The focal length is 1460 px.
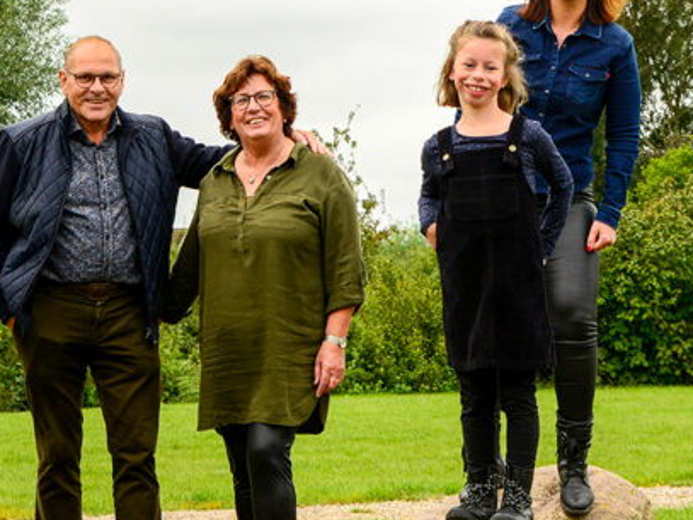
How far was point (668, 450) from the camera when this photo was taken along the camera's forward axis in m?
16.1

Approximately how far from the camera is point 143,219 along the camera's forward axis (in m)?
6.49

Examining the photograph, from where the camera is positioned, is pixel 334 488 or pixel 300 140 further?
pixel 334 488

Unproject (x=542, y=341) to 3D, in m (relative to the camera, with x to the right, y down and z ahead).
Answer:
(0.73, 0.31, 5.46)

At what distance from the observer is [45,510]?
22.0ft

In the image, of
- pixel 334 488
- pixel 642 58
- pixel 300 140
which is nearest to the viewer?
pixel 300 140

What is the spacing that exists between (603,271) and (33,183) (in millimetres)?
24880

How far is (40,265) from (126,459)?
0.96 meters

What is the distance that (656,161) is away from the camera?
139ft

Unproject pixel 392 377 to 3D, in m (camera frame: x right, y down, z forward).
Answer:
(0.88, 2.25, 27.95)

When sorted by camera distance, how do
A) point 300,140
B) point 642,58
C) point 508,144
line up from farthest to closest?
point 642,58, point 300,140, point 508,144

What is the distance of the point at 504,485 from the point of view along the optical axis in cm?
569

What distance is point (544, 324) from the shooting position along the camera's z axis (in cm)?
549

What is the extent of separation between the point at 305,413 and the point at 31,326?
50.8 inches

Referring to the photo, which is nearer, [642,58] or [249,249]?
[249,249]

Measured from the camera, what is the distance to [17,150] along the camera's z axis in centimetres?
654

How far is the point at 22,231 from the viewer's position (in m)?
6.48

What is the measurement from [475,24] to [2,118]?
61.3 feet

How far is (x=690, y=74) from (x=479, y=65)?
137 ft

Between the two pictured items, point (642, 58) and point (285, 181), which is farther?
point (642, 58)

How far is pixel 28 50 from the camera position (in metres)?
23.9

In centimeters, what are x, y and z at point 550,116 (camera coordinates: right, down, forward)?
(87, -61, 620)

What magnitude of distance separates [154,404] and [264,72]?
156 cm
